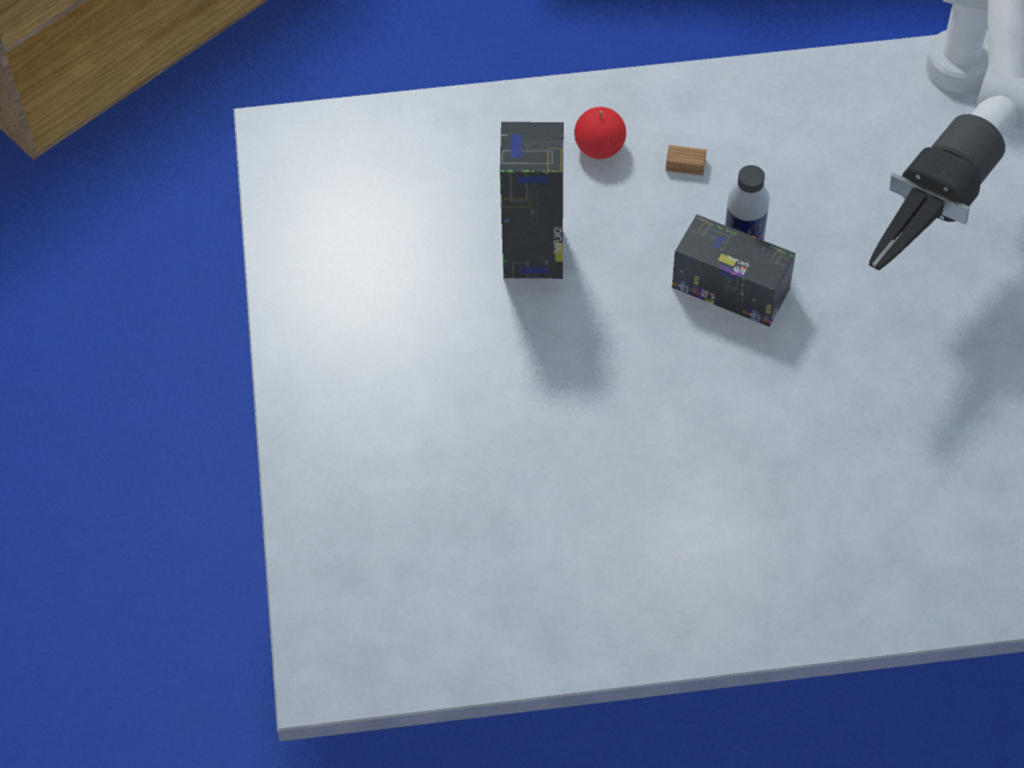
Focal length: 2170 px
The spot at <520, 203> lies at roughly 2.39 metres from the camera.
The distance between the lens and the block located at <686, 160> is 2.57 metres.
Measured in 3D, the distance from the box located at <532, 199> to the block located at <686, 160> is 0.27 metres.
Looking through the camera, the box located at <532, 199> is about 2.38 metres away.
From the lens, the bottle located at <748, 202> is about 2.43 metres away.
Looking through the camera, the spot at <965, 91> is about 2.64 metres away.
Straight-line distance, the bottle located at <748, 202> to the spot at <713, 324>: 0.15 metres.
